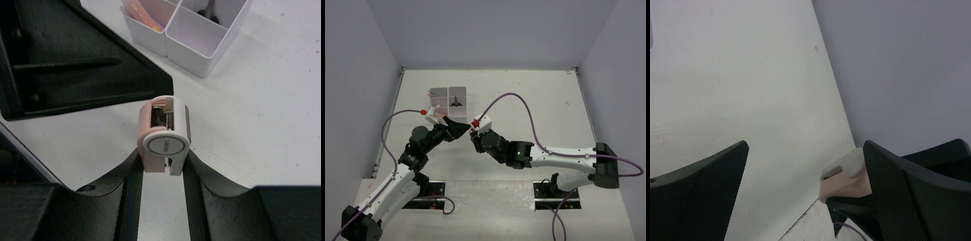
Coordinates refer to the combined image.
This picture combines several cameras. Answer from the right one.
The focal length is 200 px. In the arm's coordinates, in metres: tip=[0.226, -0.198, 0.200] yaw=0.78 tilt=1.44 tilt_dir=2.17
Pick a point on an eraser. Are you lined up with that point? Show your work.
Eraser: at (848, 174)
Going straight down, the gripper lands at: (677, 184)
Offset right in the picture ≈ 0.044 m
Offset up in the picture ≈ -0.008 m (as if seen from straight overhead; perspective puts the point's pixel above the landing spot)
Picture right, in the arm's axes = (cos(yaw), sin(yaw)) = (cos(0.78), sin(0.78)) = (0.711, 0.703)
Picture up, in the arm's axes = (-sin(yaw), cos(yaw)) = (-0.703, 0.711)
Move = offset right · picture right + offset up · picture up = 0.044 · (0.711, 0.703) + (-0.008) · (-0.703, 0.711) = (0.037, 0.025) m
Goal = tip + move = (0.226, -0.198) + (0.037, 0.025) = (0.263, -0.173) m
Distance to move = √(0.037² + 0.025²) = 0.045 m
Lined up (within 0.02 m)? 0.045 ≥ 0.02, so no
